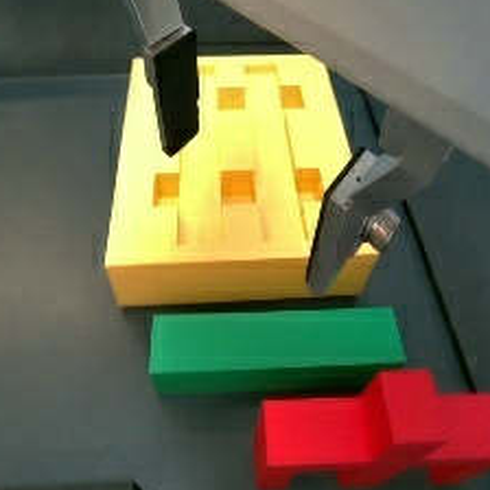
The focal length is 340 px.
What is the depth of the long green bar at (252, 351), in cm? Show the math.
True size ≈ 19.6 cm
Endpoints: (151, 355), (400, 347)
Size in the image = √((400 - 151)² + (355 - 347)²) = 249 px
Distance from the camera = focal length × true size / size in the image = 340 × 19.6 / 249 = 26.8 cm
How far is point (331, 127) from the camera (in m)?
0.35
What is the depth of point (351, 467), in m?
0.21
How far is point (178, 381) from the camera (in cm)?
26.8
